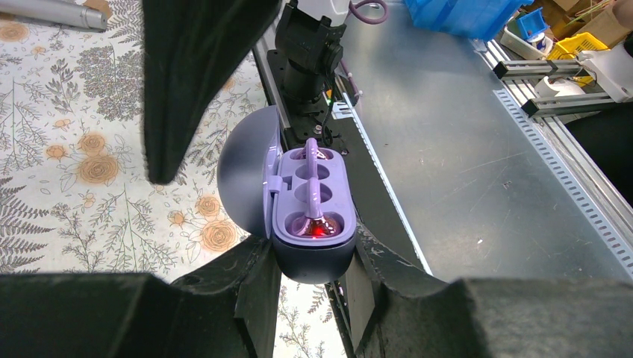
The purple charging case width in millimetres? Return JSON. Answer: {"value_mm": 60}
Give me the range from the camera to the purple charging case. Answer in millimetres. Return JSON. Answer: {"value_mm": 102}
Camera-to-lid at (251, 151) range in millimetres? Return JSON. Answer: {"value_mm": 108}
